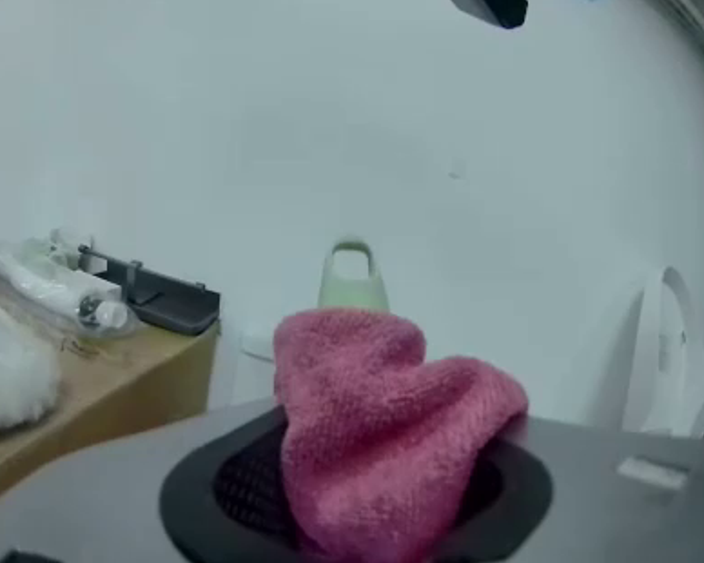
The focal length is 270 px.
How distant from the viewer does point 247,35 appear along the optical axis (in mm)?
440

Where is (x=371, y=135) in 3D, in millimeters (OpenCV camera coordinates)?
(39, -285, 489)

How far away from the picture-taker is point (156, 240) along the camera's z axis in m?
0.47

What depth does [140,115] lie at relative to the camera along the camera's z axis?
17.26 inches

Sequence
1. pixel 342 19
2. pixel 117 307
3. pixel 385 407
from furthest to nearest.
pixel 342 19 → pixel 117 307 → pixel 385 407

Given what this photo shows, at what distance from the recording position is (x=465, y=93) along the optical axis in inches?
19.50

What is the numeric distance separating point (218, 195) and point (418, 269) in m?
0.41

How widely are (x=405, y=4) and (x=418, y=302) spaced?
699 millimetres

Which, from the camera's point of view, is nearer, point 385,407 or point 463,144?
point 385,407

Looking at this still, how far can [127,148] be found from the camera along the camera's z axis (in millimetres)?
444

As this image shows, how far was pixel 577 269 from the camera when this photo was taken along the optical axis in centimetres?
56.6

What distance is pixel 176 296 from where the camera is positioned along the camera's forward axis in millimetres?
480

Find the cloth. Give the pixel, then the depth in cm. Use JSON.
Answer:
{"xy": [385, 438], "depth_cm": 7.9}

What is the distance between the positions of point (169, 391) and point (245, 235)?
0.30 metres

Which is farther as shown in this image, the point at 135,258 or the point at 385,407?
the point at 135,258

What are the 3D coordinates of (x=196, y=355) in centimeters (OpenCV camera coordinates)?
(-25.3, 12.5, 40.8)

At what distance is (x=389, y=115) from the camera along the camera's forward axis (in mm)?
488

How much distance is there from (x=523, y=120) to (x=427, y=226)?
0.36 metres
